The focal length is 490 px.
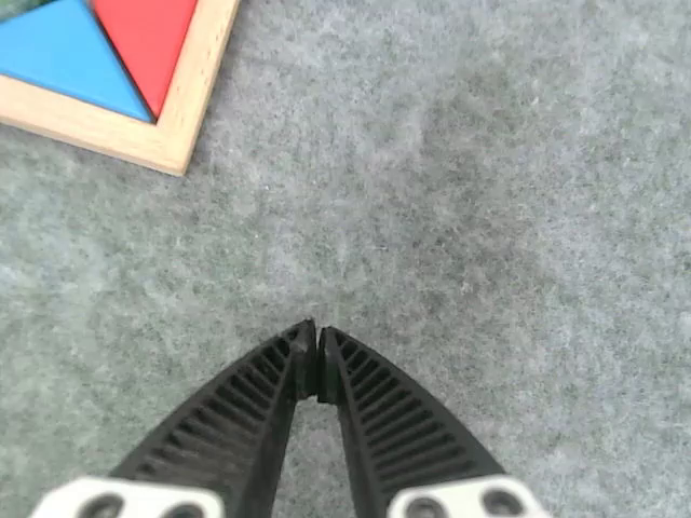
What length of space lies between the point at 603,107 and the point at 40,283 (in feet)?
0.606

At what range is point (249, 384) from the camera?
0.103 meters

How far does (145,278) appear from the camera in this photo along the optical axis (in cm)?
12.9

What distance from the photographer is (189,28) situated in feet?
0.423

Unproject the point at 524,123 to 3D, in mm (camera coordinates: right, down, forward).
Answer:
(57, -46, 165)

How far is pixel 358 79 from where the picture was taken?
15.1 centimetres

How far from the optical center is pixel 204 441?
88mm

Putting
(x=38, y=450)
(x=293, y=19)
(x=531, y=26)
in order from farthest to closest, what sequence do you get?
(x=531, y=26) → (x=293, y=19) → (x=38, y=450)

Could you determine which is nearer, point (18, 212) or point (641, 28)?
point (18, 212)

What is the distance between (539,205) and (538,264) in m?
0.020

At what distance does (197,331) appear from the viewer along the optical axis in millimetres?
131

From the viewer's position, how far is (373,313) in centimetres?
14.5

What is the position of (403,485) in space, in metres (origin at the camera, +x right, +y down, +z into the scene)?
(0.007, 0.036, 0.078)

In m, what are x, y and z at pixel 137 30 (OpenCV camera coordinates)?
(-0.056, -0.058, 0.124)

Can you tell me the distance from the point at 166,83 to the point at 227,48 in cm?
2.4

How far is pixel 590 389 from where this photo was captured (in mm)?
164

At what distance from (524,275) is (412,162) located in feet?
0.172

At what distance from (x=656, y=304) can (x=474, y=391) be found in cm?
7.7

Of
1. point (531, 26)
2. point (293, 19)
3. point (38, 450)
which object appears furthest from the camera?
point (531, 26)

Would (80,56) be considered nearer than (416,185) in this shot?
Yes

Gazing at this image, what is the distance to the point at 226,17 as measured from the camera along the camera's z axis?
0.132 m

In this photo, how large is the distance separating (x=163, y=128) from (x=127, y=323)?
51 millimetres

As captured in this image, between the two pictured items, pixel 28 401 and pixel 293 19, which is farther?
pixel 293 19
